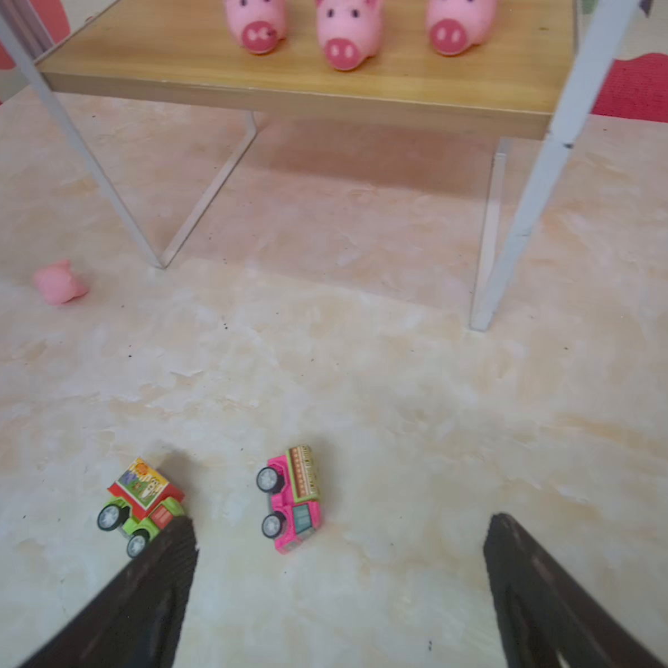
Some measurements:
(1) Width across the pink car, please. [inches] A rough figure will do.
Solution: 1 inch
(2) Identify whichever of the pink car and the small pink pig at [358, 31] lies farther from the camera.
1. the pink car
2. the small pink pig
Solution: 1
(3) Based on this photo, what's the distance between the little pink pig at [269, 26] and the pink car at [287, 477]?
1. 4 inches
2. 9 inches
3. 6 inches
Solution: 2
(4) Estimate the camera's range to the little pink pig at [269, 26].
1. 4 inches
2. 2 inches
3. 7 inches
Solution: 3
